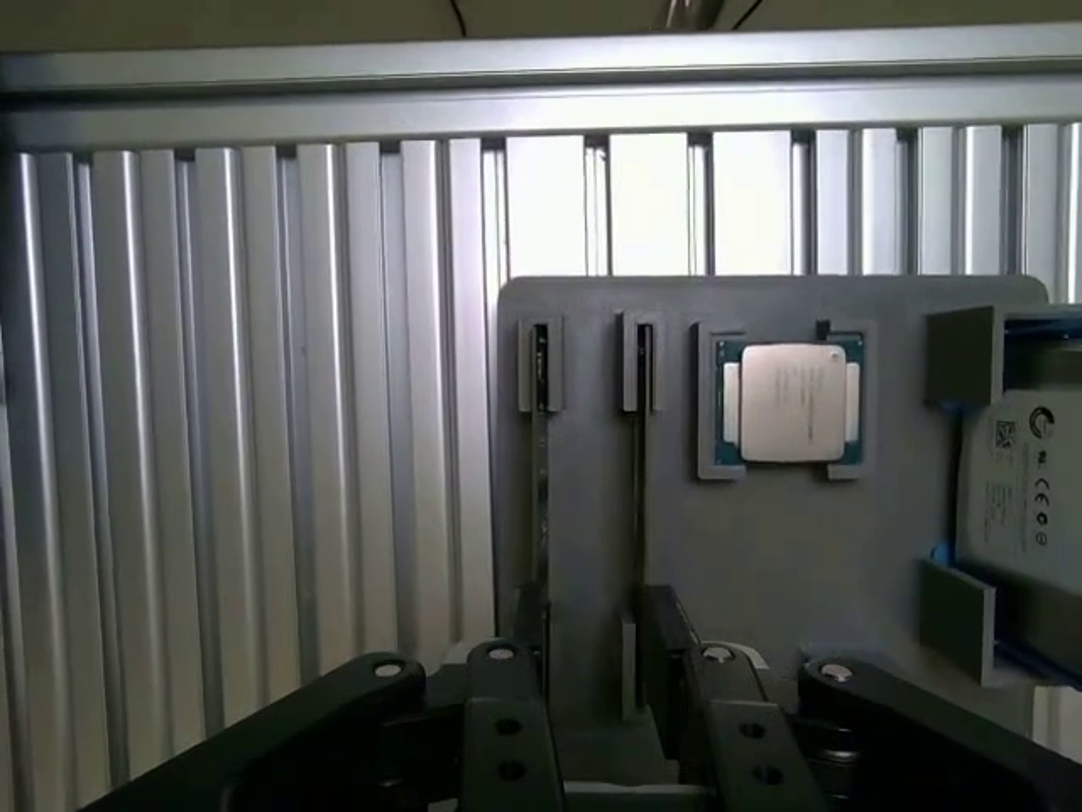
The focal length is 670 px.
- Would you mind estimating how wide the square silver processor is?
- About 3.9cm.
